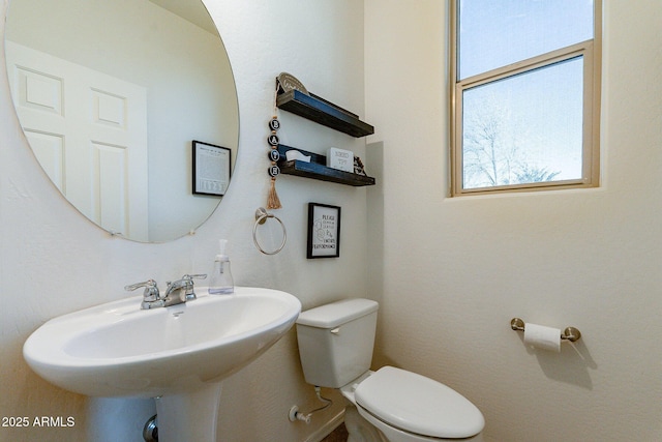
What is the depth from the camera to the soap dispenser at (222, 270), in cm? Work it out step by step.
Opposite edges: (221, 239), (220, 294)
Actual size parallel to the image plane ≈ 18.5 cm
Size in pixels = √((221 − 220)² + (294 − 239)²) = 55 px
Focal length ≈ 290 px
Depth = focal length × actual size ÷ size in pixels = 290 × 18.5 ÷ 55 = 97.5 cm
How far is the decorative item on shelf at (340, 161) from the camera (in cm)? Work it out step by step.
Opposite edges: (326, 160), (353, 160)
Actual size parallel to the image plane ≈ 13.7 cm
Size in pixels = 353 − 326 = 27 px
Depth = focal length × actual size ÷ size in pixels = 290 × 13.7 ÷ 27 = 147.1 cm
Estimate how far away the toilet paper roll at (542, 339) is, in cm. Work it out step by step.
Opposite edges: (523, 333), (561, 341)
Actual size parallel to the image plane ≈ 15.5 cm
Size in pixels = √((561 − 523)² + (341 − 333)²) = 39 px
Depth = focal length × actual size ÷ size in pixels = 290 × 15.5 ÷ 39 = 115.3 cm
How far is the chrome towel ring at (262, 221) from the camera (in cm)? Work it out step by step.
Opposite edges: (265, 209), (266, 255)
Actual size parallel to the image plane ≈ 19.0 cm
Size in pixels = √((266 − 265)² + (255 − 209)²) = 46 px
Depth = focal length × actual size ÷ size in pixels = 290 × 19.0 ÷ 46 = 119.8 cm
